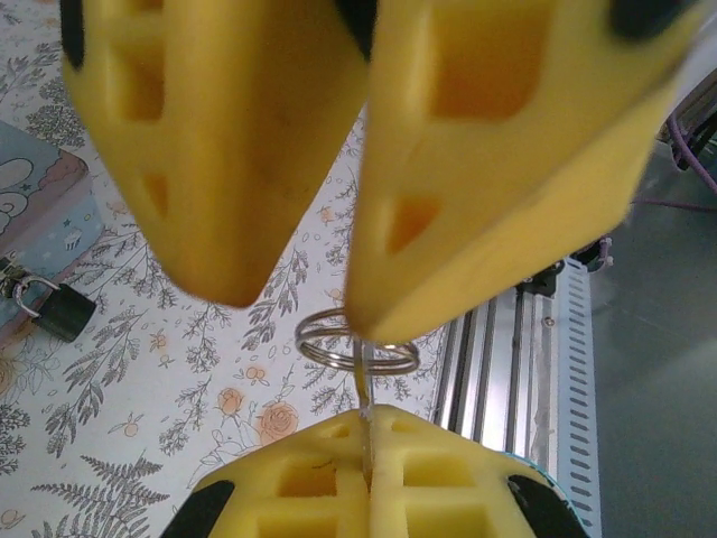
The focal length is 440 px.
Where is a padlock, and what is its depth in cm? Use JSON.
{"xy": [65, 313], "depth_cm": 29.8}
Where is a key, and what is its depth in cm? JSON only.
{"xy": [366, 404], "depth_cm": 8.1}
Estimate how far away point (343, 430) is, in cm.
8.1
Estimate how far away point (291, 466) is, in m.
0.07
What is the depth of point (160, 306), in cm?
34.1
